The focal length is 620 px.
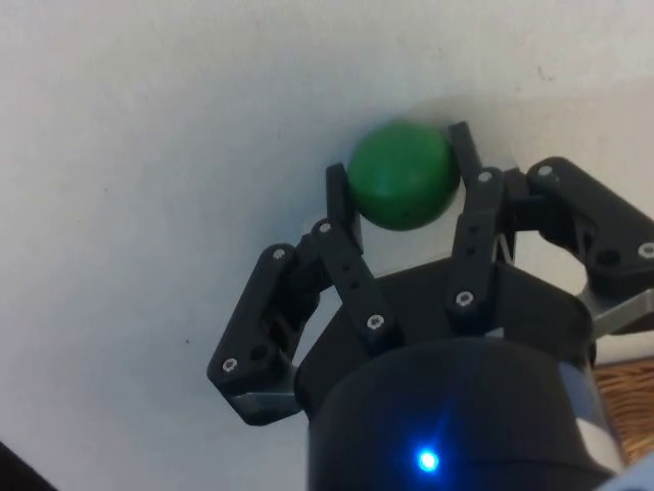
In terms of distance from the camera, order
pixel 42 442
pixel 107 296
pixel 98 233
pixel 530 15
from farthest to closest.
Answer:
pixel 42 442
pixel 107 296
pixel 98 233
pixel 530 15

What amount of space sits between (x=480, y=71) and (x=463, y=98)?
13mm

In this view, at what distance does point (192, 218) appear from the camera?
0.301 m

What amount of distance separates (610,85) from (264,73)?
5.29 inches

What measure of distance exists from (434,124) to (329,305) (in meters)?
0.127

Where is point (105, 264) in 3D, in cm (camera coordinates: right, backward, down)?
(-11.6, -32.6, 0.4)

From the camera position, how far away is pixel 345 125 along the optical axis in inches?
10.26

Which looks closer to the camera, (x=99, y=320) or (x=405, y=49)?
(x=405, y=49)

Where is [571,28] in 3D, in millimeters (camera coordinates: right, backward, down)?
(88, -227, -83)

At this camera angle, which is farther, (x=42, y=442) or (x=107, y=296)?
(x=42, y=442)

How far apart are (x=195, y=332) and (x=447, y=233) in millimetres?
157

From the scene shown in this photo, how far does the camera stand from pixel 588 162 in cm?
26.6

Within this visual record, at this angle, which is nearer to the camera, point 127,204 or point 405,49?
point 405,49

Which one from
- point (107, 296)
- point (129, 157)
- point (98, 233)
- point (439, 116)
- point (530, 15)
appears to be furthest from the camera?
point (107, 296)

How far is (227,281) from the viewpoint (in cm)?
32.9

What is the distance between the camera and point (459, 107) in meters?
0.252

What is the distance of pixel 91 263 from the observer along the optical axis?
326 millimetres

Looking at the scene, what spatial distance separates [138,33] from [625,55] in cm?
18.3

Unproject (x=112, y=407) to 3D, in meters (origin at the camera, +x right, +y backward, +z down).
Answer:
(-0.144, -0.417, 0.101)

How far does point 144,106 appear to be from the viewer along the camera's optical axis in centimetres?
26.1

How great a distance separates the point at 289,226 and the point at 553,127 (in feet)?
0.411

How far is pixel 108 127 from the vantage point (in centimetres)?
26.8

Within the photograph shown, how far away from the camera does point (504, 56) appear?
9.30 inches
